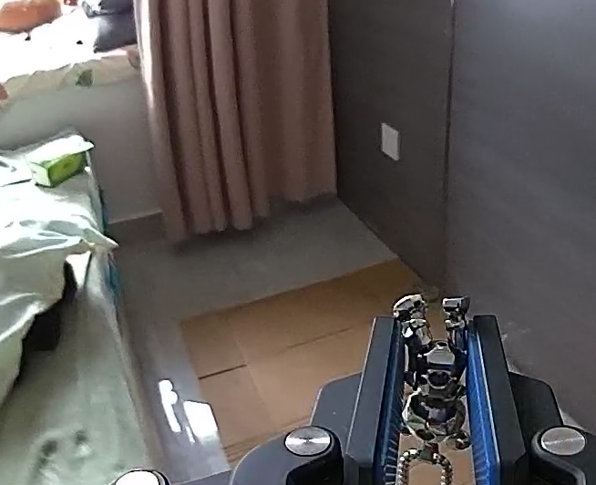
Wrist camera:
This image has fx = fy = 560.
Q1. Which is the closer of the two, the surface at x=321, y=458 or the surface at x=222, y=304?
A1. the surface at x=321, y=458

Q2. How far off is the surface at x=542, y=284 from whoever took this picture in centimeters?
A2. 105.0 cm

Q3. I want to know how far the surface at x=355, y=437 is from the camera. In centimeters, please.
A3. 8.6 cm

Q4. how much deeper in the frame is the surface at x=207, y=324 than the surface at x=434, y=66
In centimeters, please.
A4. 28.5 cm

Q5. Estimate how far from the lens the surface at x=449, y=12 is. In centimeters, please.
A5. 110.4 cm

